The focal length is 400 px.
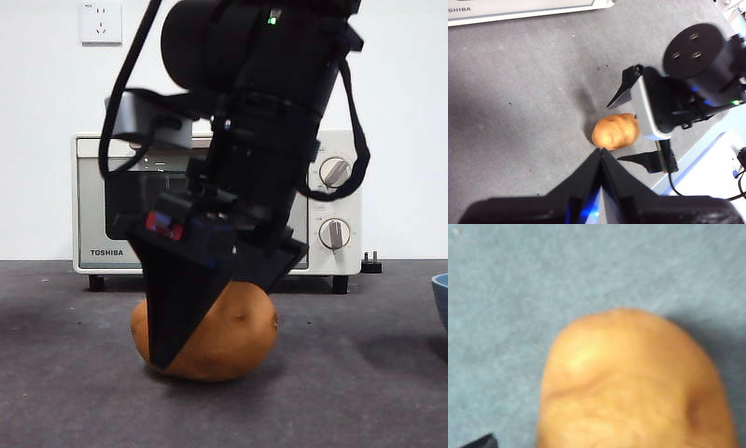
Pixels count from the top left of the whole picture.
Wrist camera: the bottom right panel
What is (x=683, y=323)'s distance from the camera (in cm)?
15.0

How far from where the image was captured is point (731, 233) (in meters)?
0.15

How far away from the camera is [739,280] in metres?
0.15

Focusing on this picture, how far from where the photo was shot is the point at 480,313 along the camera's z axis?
0.526 ft

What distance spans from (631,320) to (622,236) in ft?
0.18

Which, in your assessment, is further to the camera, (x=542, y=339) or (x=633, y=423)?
(x=542, y=339)

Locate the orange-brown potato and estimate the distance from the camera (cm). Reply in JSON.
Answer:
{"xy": [637, 439], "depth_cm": 9.3}

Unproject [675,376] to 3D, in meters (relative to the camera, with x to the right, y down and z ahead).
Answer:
(0.020, 0.010, 0.100)

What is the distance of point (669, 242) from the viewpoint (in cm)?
15.3

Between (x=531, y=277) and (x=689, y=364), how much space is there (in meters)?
0.08

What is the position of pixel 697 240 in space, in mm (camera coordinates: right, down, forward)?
(38, -36, 152)

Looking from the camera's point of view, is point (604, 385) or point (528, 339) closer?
point (604, 385)

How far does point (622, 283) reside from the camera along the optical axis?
0.15 metres

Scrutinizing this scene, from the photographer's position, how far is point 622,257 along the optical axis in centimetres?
15.5

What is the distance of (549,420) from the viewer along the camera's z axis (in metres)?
0.10

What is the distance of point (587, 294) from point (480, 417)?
0.202ft
